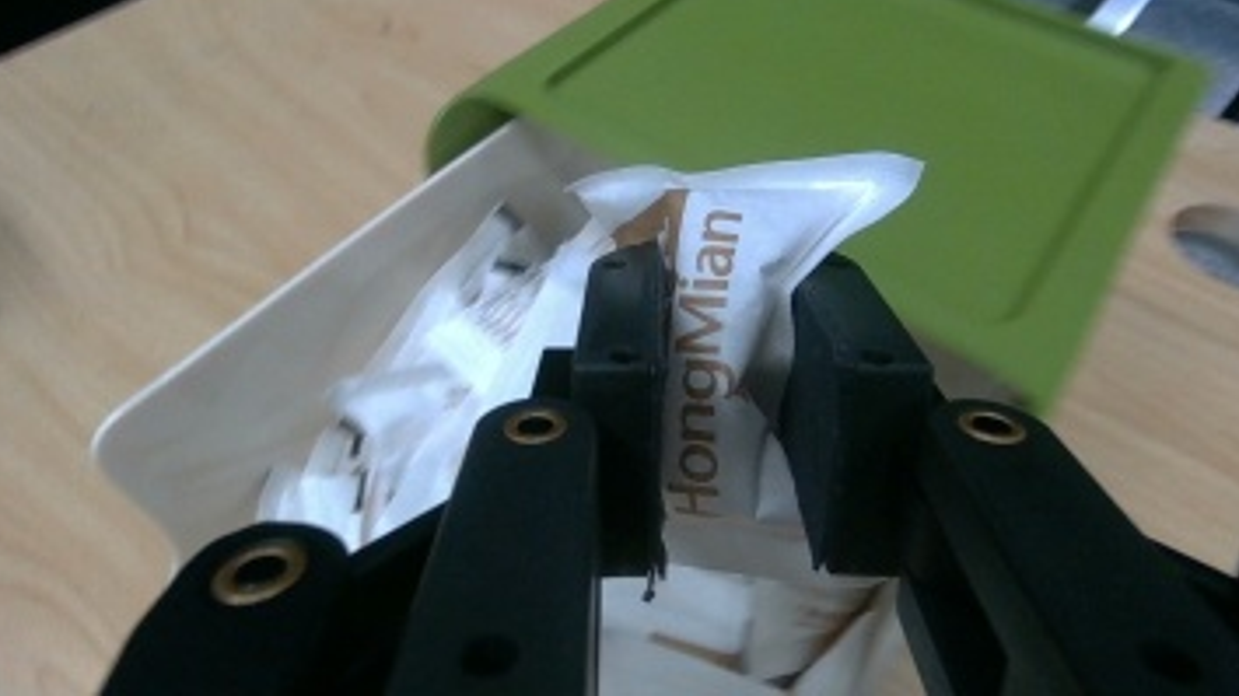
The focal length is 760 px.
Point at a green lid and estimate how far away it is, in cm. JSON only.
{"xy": [789, 47], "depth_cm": 19.9}
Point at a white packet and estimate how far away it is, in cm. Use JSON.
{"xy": [750, 222], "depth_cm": 9.3}
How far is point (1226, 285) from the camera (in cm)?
30.7
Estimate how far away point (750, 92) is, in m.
0.19
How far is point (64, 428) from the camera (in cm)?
26.7
